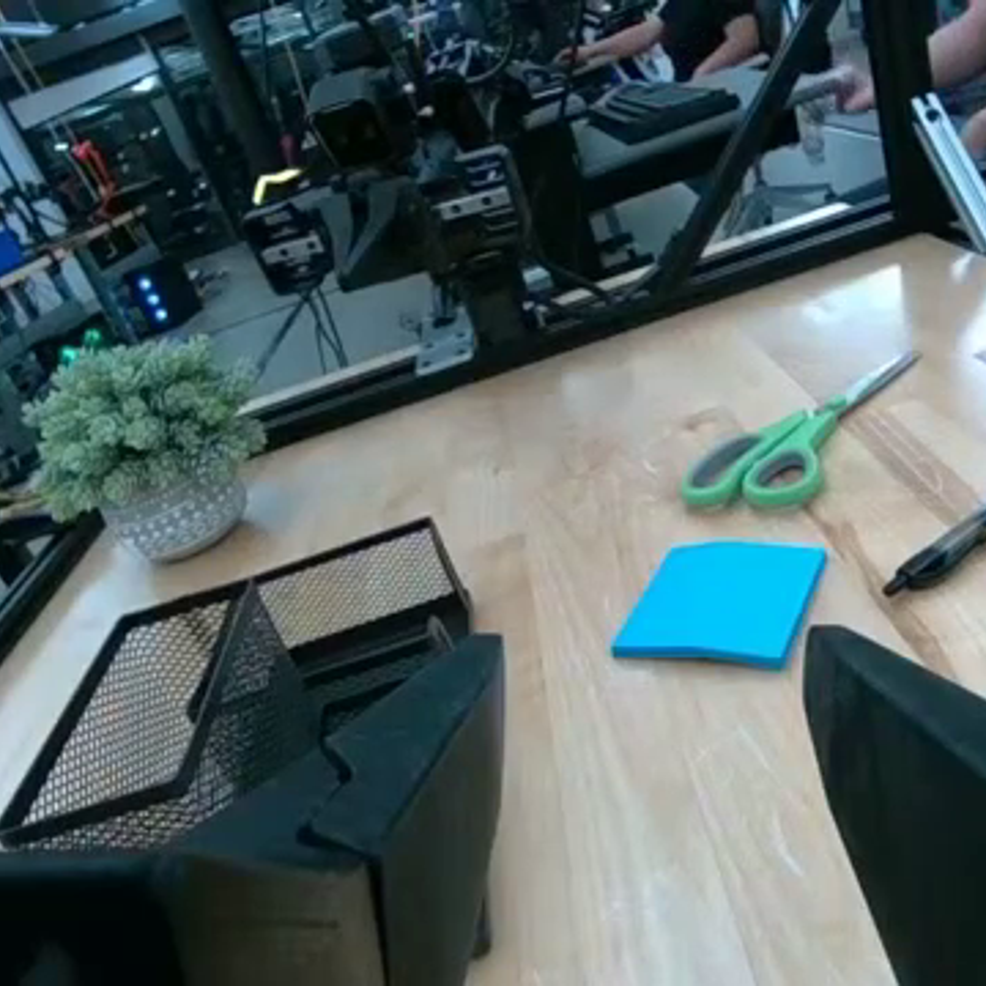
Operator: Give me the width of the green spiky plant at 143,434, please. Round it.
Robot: 13 cm or so.
